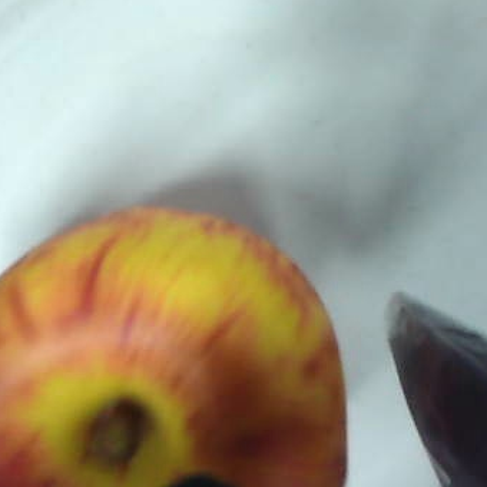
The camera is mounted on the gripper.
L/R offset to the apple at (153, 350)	0.5 cm left.
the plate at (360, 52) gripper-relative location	4.0 cm right, 4.7 cm up, 3.8 cm forward.
